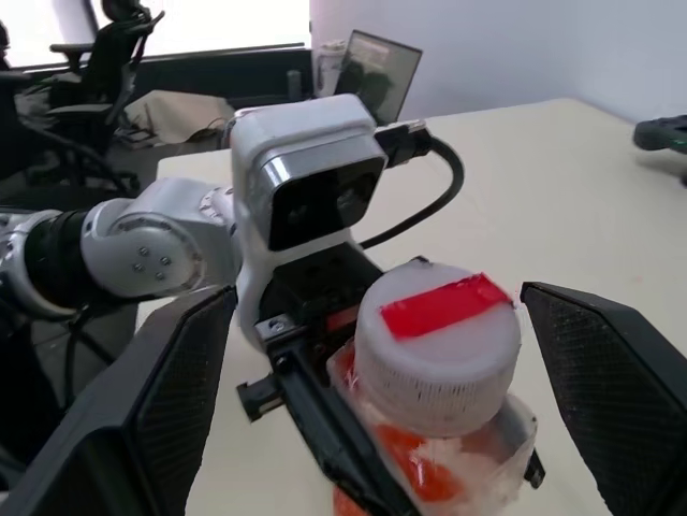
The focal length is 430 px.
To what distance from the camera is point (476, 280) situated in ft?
0.371

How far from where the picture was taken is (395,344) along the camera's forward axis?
10.1cm

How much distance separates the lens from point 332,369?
0.141 metres

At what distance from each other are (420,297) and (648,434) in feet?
0.181

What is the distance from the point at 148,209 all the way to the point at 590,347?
22.0cm

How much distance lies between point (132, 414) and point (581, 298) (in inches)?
3.26

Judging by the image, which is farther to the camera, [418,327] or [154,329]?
[418,327]

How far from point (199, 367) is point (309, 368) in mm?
70

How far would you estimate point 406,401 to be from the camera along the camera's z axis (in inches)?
3.99

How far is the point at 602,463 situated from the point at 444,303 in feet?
0.152

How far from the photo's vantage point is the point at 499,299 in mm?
109

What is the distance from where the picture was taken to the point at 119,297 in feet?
0.827

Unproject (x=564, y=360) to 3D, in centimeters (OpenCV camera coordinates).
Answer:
(4.6, 2.1, 8.6)

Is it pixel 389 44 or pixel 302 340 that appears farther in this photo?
pixel 389 44

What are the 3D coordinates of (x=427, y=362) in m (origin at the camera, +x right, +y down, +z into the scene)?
(0.020, 0.024, 0.097)

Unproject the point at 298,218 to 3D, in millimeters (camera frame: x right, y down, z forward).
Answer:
(-15, -14, 155)

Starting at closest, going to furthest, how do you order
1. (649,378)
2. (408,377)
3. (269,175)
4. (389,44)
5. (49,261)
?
(649,378) < (408,377) < (269,175) < (49,261) < (389,44)

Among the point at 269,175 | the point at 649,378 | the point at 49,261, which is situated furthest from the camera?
the point at 49,261

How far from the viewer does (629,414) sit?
6.8 centimetres

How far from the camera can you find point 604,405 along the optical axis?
74 mm

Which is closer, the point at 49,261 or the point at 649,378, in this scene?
the point at 649,378

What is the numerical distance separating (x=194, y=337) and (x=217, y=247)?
166 millimetres

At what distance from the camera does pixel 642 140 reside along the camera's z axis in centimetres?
57.9
